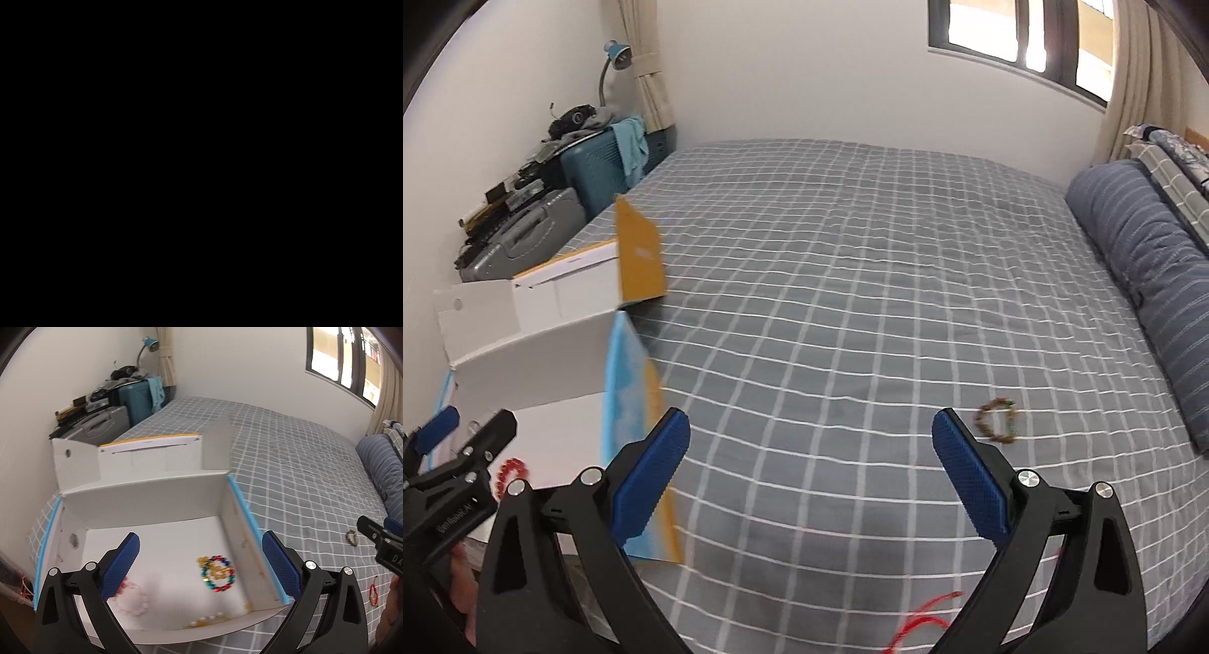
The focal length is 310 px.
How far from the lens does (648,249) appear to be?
38.0 cm

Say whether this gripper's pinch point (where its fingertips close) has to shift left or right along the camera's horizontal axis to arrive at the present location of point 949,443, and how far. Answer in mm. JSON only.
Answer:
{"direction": "right", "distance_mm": 45}

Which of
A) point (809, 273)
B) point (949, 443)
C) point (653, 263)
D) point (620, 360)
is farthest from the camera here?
point (809, 273)

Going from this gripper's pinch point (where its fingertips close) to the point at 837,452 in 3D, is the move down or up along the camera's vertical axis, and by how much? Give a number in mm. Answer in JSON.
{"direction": "down", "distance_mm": 85}

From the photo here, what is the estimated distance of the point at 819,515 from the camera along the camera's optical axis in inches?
9.43

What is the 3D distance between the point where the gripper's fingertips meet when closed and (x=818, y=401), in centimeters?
20.2

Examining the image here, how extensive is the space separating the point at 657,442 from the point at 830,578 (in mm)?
220

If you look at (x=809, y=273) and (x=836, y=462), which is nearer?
(x=836, y=462)

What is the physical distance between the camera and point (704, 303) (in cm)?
45.1

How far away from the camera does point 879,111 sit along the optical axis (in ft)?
2.708

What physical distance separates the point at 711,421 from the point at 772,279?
258 millimetres

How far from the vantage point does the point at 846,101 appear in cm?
82.6

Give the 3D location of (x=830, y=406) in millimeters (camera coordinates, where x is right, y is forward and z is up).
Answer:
(18, 321, -83)

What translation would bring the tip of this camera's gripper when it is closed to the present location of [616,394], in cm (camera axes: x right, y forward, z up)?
(-15.8, 7.7, -1.6)

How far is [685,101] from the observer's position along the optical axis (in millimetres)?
892

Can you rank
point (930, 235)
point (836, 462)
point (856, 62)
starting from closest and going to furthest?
point (836, 462) < point (930, 235) < point (856, 62)

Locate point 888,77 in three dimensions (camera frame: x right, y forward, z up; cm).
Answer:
(23.7, 73.2, 80.1)

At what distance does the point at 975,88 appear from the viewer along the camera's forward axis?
0.669 metres

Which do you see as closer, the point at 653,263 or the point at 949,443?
the point at 949,443

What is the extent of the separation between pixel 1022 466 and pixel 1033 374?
140mm

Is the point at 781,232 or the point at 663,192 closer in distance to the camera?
the point at 781,232

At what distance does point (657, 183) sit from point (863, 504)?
1038mm

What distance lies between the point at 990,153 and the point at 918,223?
55.8 cm

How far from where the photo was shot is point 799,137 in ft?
3.124

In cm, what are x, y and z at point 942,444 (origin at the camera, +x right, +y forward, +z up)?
(4.6, 10.0, -4.2)

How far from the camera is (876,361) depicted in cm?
36.6

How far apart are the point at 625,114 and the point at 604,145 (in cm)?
29.8
